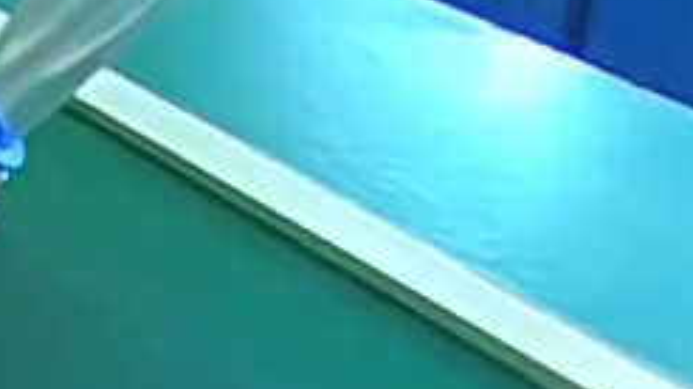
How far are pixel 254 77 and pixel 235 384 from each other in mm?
276

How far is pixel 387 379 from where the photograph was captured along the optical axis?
0.826m

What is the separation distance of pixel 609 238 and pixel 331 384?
0.874 ft

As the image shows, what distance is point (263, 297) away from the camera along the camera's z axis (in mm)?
885

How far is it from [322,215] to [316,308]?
5.5 centimetres

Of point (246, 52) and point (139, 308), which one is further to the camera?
point (246, 52)

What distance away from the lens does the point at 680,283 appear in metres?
1.050

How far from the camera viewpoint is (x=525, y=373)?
31.13 inches

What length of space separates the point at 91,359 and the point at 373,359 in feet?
0.661

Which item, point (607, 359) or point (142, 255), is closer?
point (607, 359)

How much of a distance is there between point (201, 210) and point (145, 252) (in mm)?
41

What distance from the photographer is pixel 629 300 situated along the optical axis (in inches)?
42.37

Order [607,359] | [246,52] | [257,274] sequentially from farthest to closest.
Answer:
[246,52], [257,274], [607,359]

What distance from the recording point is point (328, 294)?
2.839 feet

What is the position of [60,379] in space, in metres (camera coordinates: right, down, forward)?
(-0.174, 0.112, 0.976)

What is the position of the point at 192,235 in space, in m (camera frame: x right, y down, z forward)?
(-0.087, 0.023, 0.916)

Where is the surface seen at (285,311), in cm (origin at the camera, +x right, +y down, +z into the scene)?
(-3.3, 6.4, 87.5)

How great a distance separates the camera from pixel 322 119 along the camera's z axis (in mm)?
1051

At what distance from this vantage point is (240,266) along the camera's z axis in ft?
2.937

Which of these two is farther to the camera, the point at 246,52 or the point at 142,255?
the point at 246,52

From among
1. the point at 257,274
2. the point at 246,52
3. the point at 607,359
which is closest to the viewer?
the point at 607,359

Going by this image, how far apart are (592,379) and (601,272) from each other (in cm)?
28.5

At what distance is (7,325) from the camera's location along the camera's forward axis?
981 mm
